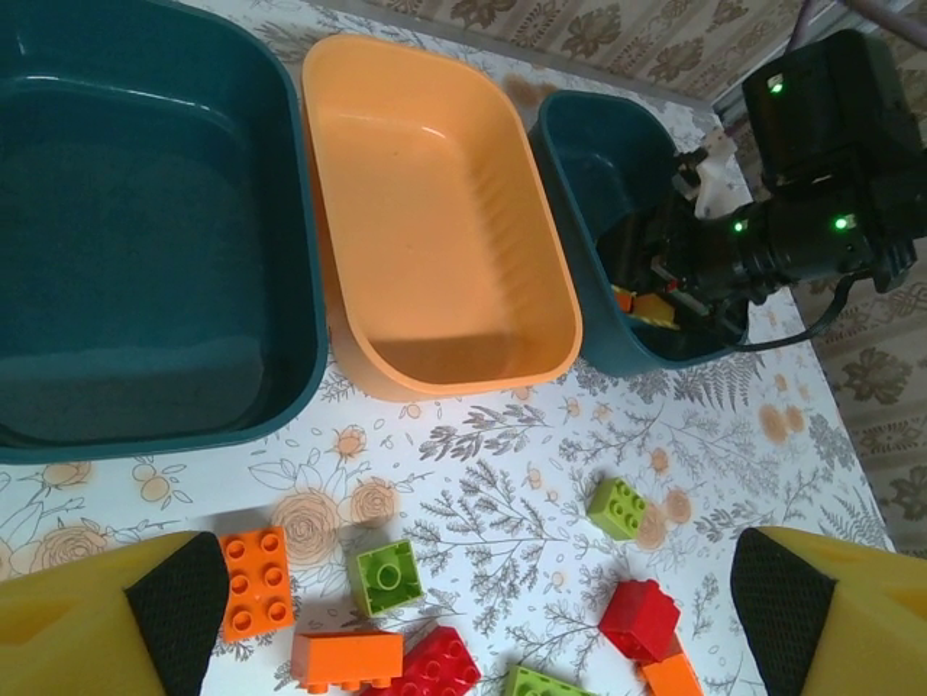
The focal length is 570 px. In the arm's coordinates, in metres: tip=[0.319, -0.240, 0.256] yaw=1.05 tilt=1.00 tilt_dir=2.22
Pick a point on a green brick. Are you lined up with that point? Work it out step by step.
Green brick: pixel (381, 573)
Spot straight below the gripper: (242, 593)
Error right in the image ≈ 0.072 m
Error up in the image ≈ 0.011 m
Image right, in the arm's axes = (cos(yaw), sin(yaw)) = (cos(1.05), sin(1.05)) = (0.498, 0.867)
Image up, in the arm's axes = (-sin(yaw), cos(yaw)) = (-0.867, 0.498)
Move = error right * image right + error up * image up = 0.072 * (0.498, 0.867) + 0.011 * (-0.867, 0.498) = (0.026, 0.068) m
Goal = tip + move = (0.319, -0.240) + (0.026, 0.068) = (0.345, -0.172) m
Length of the move = sqrt(0.026^2 + 0.068^2) = 0.073 m
Lined up (within 0.02 m)? 0.073 >= 0.02, so no
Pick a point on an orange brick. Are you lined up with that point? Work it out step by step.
Orange brick: pixel (258, 608)
Spot straight below the gripper: (242, 593)
Error right in the image ≈ 0.008 m
Error up in the image ≈ -0.007 m
Image right, in the arm's axes = (cos(yaw), sin(yaw)) = (cos(1.05), sin(1.05)) = (0.498, 0.867)
Image up, in the arm's axes = (-sin(yaw), cos(yaw)) = (-0.867, 0.498)
Move = error right * image right + error up * image up = 0.008 * (0.498, 0.867) + (-0.007) * (-0.867, 0.498) = (0.010, 0.003) m
Goal = tip + move = (0.319, -0.240) + (0.010, 0.003) = (0.329, -0.237) m
Length of the move = sqrt(0.010^2 + 0.003^2) = 0.010 m
Lined up (within 0.02 m)? 0.010 < 0.02, so yes
